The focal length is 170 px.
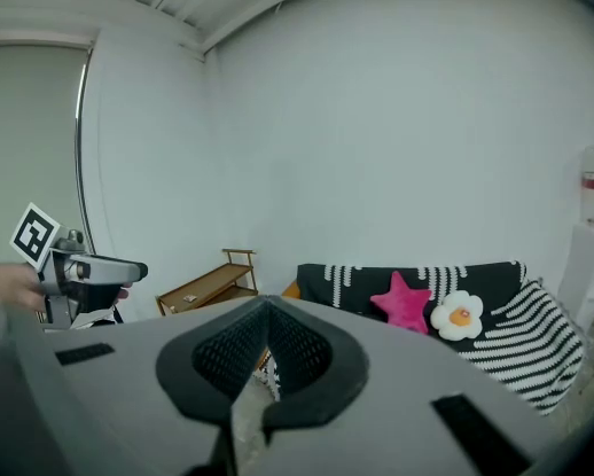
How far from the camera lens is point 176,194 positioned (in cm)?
102.0

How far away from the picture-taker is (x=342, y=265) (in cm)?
119.5

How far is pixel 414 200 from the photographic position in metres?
0.918

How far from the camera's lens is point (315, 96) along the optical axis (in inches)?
36.40

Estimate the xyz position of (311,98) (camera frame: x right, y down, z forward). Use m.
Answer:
(0.123, -0.917, 0.937)

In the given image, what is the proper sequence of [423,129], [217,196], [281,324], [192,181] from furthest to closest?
[217,196]
[192,181]
[423,129]
[281,324]

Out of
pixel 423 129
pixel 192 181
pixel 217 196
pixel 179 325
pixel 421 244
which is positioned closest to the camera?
pixel 179 325

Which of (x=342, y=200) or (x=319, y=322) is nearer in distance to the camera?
(x=319, y=322)

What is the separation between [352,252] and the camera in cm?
114.4

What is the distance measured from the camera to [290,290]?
3.944ft

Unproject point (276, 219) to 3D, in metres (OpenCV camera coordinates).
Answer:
(-0.149, -0.136, 1.285)

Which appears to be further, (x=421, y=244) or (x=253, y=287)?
(x=253, y=287)

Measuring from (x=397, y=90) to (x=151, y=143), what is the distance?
1.615 metres

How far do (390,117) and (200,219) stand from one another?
4.857 feet

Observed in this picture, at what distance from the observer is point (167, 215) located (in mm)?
980

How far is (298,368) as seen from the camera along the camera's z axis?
77mm

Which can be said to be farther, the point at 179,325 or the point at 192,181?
the point at 192,181

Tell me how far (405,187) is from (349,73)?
31.14 inches

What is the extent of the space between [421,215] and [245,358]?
45.21 inches

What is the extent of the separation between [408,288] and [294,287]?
729 mm

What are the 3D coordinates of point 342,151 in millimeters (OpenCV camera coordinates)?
(293, -522, 988)

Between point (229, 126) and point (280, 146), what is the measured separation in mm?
536

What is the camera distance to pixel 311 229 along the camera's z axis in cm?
120.7
